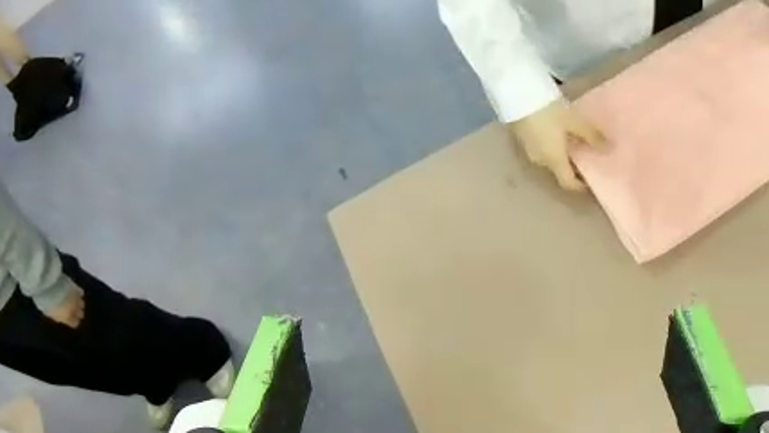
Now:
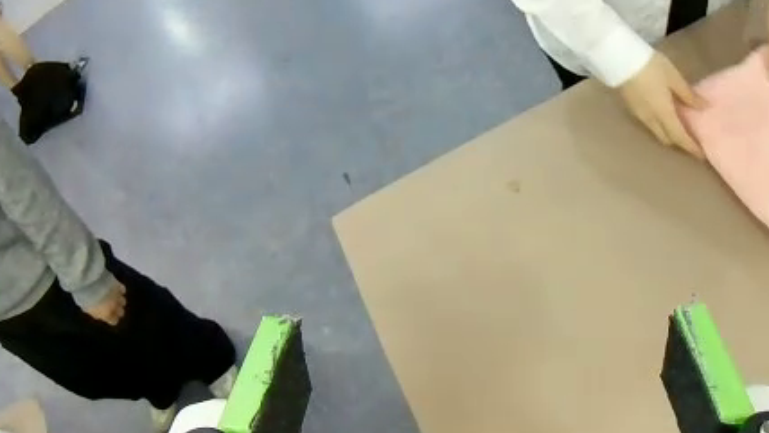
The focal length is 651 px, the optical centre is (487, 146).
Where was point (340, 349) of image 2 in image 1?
[336, 345]
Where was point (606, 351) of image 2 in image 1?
[603, 347]
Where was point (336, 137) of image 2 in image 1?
[332, 132]
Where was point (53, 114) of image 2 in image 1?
[48, 109]
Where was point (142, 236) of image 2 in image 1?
[138, 232]
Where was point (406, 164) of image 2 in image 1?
[402, 159]
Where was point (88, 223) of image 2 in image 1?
[84, 219]
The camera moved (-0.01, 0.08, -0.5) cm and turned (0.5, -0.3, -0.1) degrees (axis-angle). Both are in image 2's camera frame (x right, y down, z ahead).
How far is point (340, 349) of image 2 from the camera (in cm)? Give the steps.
Same point in image 1: (336, 345)
Lens distortion: too large to triangulate
Estimated depth ≈ 175.0 cm
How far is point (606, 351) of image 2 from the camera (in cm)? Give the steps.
Same point in image 1: (603, 347)
Lens distortion: too large to triangulate
Estimated depth ≈ 75.9 cm
